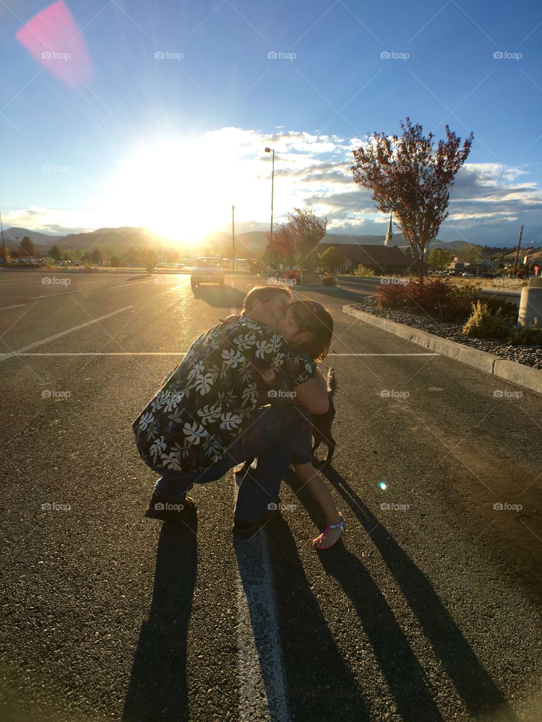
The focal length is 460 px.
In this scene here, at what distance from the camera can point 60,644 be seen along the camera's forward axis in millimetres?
2002

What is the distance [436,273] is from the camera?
169 feet

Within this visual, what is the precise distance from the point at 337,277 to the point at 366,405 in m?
46.5

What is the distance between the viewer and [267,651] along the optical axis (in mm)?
2012

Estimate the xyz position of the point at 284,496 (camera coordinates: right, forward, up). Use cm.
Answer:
(10, 337, -99)

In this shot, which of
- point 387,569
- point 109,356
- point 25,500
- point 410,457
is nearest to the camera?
point 387,569

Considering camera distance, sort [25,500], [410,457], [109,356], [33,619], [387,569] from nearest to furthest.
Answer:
1. [33,619]
2. [387,569]
3. [25,500]
4. [410,457]
5. [109,356]

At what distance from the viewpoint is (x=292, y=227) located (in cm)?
5119

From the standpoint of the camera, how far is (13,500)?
3.16m

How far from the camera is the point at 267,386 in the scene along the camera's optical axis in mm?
2662

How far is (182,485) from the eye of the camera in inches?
111

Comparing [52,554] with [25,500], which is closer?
[52,554]

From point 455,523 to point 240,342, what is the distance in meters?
1.89

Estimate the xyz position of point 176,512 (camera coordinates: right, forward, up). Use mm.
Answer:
(-587, 2848, -941)

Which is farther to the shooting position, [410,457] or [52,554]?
[410,457]

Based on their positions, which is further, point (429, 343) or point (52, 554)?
point (429, 343)

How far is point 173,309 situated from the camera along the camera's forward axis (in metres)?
14.3

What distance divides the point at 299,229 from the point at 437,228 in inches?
1160

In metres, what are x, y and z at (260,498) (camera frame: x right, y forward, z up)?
(-0.06, 2.84, -0.85)

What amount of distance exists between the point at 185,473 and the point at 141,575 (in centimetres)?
57

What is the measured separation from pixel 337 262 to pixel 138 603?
2634 inches

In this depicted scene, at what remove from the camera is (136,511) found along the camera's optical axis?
3.06 metres

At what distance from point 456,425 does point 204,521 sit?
309cm
